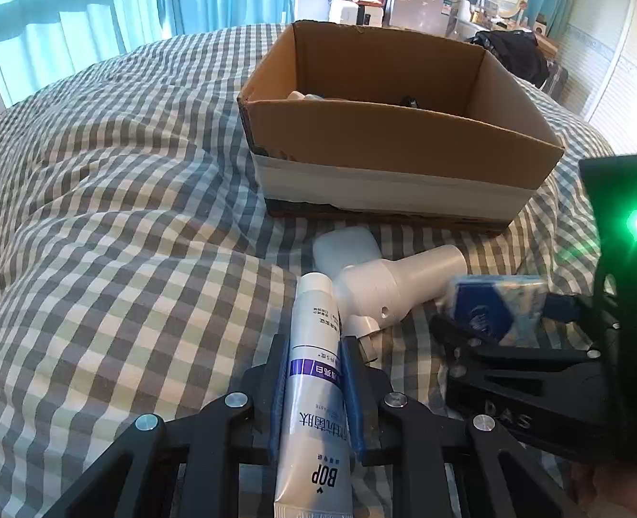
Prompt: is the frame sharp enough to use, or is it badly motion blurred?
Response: It's reasonably sharp, with no heavy motion blur.

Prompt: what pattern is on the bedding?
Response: checked, dark grey and pale

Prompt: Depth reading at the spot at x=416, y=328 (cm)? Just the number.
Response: 18.8

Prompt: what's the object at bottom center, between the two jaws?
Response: a white tube with a purple band

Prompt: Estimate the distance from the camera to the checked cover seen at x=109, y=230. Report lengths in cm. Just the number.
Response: 15.1

